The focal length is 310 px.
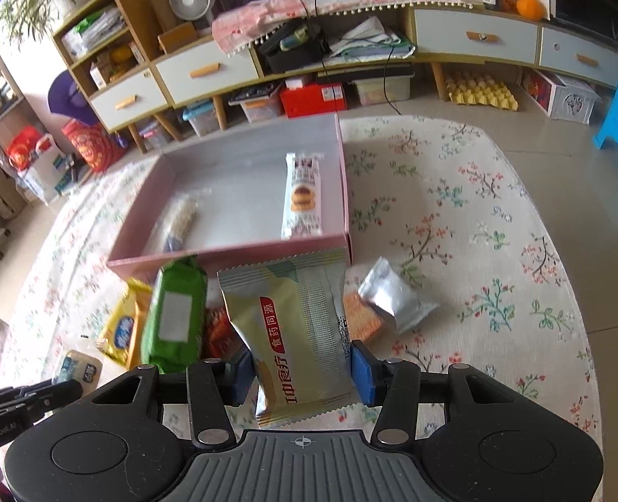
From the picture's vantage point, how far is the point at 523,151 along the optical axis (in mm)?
753

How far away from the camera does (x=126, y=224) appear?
308 mm

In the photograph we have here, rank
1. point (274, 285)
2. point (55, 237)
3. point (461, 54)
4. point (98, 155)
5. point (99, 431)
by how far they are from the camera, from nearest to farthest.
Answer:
1. point (99, 431)
2. point (274, 285)
3. point (55, 237)
4. point (461, 54)
5. point (98, 155)

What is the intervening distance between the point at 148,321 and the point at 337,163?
26.0 cm

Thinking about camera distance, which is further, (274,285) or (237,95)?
(237,95)

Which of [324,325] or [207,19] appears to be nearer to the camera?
[324,325]

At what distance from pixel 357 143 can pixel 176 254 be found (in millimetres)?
255

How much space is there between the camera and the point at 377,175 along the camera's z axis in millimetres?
325

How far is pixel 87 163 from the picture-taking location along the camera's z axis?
1338 millimetres

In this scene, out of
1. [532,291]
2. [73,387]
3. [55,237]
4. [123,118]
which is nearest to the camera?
[73,387]

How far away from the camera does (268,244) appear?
0.783 feet

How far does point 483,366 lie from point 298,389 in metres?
0.150

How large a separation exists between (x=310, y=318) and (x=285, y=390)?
3.2cm

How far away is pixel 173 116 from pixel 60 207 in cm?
90.6

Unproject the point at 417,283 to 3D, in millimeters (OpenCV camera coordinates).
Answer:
(89, 25, 238)

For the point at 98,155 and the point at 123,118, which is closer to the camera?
the point at 123,118

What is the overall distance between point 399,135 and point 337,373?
33.5 cm

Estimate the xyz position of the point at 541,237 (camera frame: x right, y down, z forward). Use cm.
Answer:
(22.1, -1.7, 22.9)

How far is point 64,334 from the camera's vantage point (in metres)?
0.288

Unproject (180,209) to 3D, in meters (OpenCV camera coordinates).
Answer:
(-0.145, -0.049, 0.325)

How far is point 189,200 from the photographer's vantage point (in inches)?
13.17

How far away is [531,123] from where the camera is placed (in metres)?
0.830

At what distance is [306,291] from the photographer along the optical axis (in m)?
0.125
